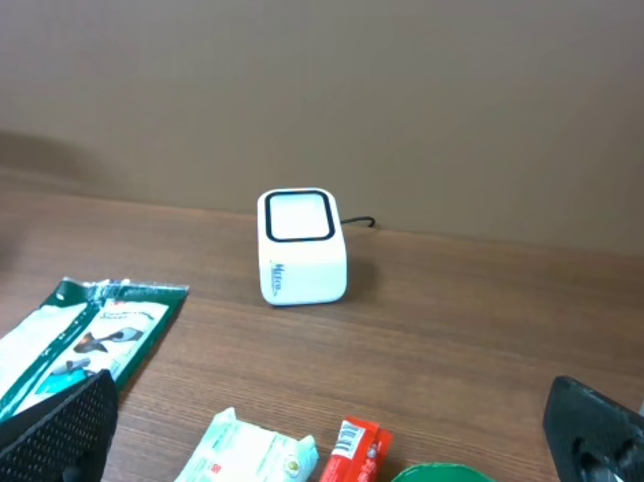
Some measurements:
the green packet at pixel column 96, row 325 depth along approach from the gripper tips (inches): 10.2
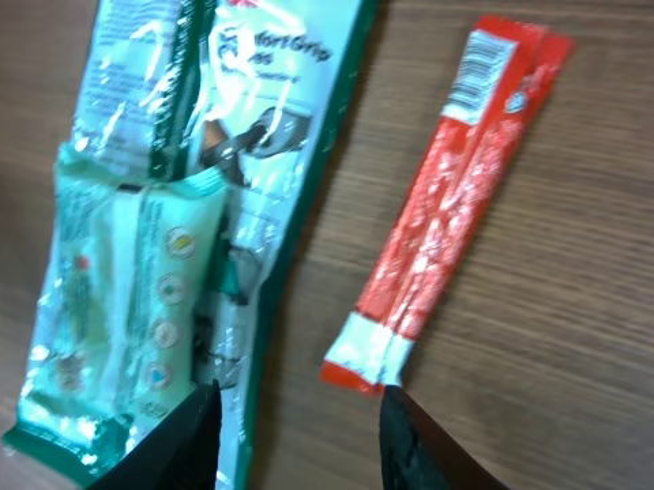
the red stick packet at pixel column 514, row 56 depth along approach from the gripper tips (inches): 3.8
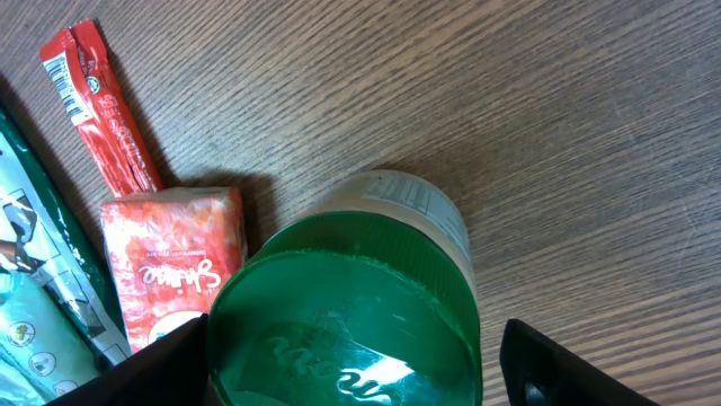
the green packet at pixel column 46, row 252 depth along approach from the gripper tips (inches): 3.6
